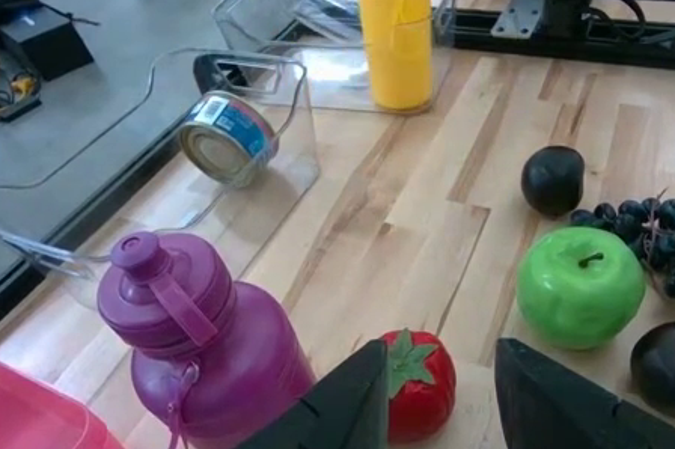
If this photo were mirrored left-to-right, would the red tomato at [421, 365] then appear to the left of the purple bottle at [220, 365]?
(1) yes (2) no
(1) yes
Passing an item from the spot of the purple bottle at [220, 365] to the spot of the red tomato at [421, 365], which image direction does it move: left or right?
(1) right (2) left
(1) right
